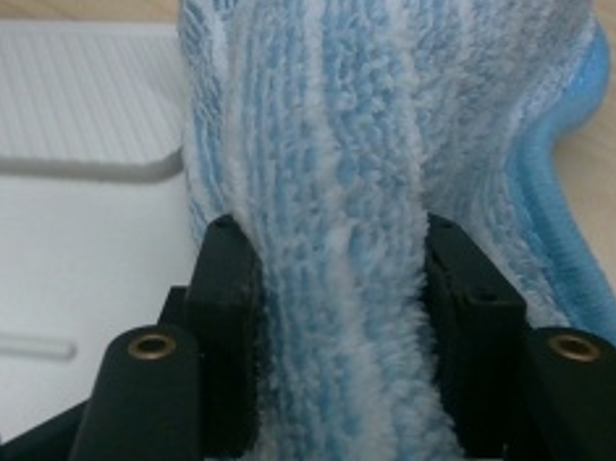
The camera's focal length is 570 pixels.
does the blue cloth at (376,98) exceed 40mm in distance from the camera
yep
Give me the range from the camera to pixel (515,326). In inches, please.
About 2.8in.
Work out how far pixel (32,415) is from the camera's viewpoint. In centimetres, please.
About 11.3cm from the camera.
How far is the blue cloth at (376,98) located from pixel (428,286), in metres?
0.029m
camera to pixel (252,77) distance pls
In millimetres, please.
I'd estimate 89mm.
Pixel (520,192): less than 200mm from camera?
yep
